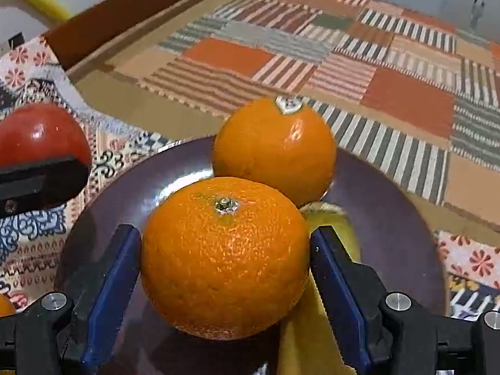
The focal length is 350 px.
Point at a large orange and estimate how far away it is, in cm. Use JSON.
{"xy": [225, 248], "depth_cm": 10.1}
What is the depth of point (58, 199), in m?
0.13
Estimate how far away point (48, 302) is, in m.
0.07
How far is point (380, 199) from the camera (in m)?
0.18
